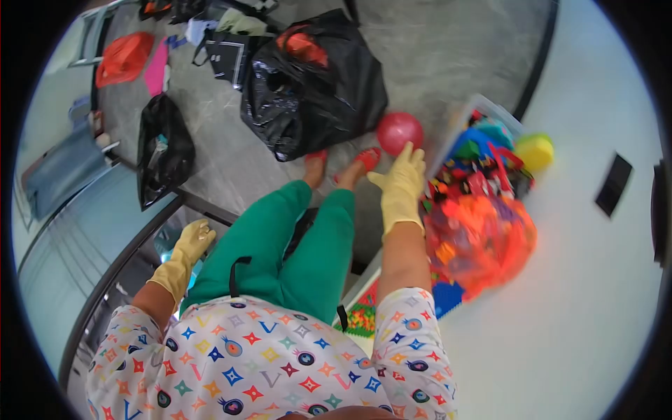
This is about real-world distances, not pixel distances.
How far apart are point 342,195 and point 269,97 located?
435 mm

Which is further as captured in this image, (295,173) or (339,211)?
(295,173)

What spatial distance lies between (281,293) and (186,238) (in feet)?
0.89

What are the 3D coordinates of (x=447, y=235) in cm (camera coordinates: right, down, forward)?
(26.7, 5.3, 48.9)

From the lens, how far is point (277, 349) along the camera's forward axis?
190 mm

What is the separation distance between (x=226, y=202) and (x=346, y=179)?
802 millimetres

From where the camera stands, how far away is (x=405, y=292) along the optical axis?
0.28m

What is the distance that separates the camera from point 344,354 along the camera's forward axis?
219 millimetres

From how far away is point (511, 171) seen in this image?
55.6 centimetres

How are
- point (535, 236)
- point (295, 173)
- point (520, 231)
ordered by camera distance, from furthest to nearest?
point (295, 173)
point (535, 236)
point (520, 231)

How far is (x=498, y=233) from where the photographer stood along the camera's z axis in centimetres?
41.3

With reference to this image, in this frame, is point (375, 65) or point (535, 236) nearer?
point (535, 236)

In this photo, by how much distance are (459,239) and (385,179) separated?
233mm

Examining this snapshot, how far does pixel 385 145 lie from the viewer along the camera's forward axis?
0.75m

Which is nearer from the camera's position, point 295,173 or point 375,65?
point 375,65

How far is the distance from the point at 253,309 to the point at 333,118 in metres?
0.65

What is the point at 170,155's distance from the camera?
0.82m

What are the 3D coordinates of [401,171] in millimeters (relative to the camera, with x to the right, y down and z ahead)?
(148, -103, 496)

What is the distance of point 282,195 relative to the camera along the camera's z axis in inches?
25.61

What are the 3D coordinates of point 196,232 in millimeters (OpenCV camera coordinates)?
(-358, 46, 445)

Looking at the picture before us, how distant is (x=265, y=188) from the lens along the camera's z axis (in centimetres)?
111.0

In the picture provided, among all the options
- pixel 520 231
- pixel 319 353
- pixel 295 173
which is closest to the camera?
pixel 319 353

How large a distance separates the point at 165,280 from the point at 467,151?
0.83 metres
